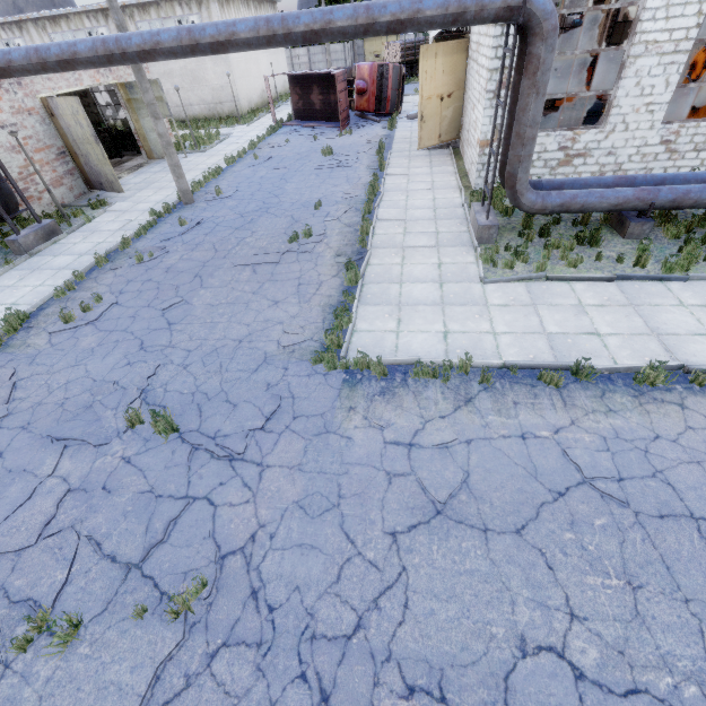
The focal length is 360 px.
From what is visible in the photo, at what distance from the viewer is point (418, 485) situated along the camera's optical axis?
5.21 meters

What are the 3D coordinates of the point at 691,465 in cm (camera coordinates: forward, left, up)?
(505, -476, -159)

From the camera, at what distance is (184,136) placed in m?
26.3

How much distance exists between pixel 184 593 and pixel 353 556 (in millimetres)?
2007

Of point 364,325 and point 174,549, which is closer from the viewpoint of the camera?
point 174,549

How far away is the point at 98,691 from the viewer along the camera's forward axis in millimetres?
3800

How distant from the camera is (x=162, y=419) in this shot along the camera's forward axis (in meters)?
6.27

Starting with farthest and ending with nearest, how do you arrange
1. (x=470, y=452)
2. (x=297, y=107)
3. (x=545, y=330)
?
(x=297, y=107) → (x=545, y=330) → (x=470, y=452)

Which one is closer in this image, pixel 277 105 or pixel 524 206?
pixel 524 206

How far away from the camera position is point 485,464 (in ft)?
17.6

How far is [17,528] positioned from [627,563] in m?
8.15

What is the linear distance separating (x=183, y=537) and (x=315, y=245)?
8849mm

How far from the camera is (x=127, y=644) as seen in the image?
4100mm

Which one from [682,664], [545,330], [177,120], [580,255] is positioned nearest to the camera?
[682,664]

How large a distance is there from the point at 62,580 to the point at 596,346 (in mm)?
9256

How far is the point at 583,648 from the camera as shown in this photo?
12.2ft

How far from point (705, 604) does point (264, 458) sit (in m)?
5.66

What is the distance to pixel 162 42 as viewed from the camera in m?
8.38

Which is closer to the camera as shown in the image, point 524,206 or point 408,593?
point 408,593

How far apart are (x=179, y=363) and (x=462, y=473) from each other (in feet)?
19.9

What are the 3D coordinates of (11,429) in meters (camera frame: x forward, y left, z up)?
(6.75, 6.33, -1.43)

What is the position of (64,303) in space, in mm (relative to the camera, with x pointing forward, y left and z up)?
(10126, 8032, 1385)

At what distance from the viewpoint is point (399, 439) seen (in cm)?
581
